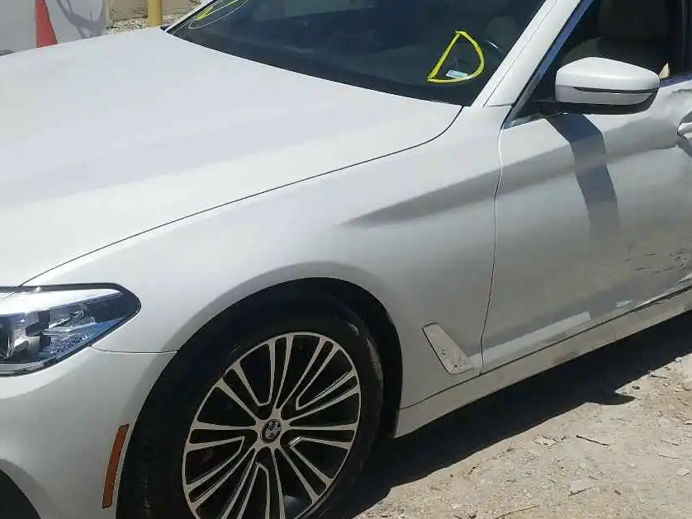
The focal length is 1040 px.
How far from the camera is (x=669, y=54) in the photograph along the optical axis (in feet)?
12.0

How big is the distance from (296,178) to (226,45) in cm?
123

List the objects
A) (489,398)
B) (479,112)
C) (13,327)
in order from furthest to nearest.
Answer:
1. (489,398)
2. (479,112)
3. (13,327)

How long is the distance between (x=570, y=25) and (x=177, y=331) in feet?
5.51

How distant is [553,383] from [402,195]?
1.43m

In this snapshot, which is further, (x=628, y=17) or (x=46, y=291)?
(x=628, y=17)

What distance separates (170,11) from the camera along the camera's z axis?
1222cm

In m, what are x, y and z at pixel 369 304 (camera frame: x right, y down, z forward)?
(0.06, 0.12, 2.80)

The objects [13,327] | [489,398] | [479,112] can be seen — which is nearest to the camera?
[13,327]

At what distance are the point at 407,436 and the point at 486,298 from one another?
701 mm

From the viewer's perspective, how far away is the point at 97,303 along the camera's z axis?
91.5 inches

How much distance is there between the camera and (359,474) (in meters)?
3.10

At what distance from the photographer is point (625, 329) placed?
3.64 meters

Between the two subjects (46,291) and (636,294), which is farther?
(636,294)

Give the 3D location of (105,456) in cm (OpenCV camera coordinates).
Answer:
(-54, 44, 240)

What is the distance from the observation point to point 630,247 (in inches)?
136

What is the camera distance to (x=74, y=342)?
2.31 metres

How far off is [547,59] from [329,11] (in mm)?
947

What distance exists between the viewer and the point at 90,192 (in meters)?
2.53

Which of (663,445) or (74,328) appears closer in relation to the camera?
(74,328)

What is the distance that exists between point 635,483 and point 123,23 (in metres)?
9.60

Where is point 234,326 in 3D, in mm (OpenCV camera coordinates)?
(-268, 158, 2514)

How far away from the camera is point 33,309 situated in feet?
7.50
